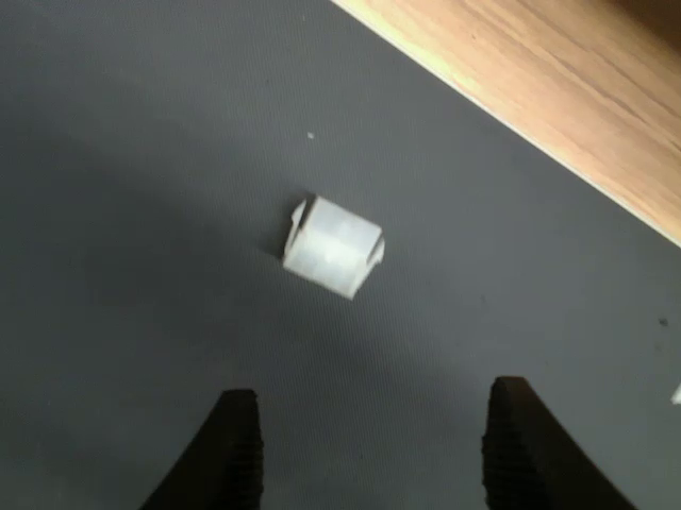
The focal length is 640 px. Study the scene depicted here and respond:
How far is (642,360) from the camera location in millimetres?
231

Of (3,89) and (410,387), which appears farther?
(410,387)

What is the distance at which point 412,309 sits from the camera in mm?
226

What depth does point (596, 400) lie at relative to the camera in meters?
0.232

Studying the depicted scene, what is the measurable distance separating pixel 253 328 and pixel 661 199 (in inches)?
5.68

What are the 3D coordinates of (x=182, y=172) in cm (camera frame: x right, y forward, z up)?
(-5.1, 21.0, 2.7)

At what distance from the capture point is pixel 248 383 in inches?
8.90

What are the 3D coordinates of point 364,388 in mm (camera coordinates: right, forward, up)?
(8, 230, -48)

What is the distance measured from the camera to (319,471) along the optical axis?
23.4cm

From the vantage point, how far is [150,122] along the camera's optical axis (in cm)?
20.6

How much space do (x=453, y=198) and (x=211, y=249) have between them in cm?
8.4

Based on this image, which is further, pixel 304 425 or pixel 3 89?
pixel 304 425

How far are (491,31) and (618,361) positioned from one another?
12.2 centimetres

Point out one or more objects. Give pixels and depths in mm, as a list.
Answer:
- white terminal (331, 247): 212 mm

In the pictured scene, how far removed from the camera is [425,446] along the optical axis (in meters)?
0.236

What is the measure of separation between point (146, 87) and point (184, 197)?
36mm

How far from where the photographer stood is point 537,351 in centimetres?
23.1
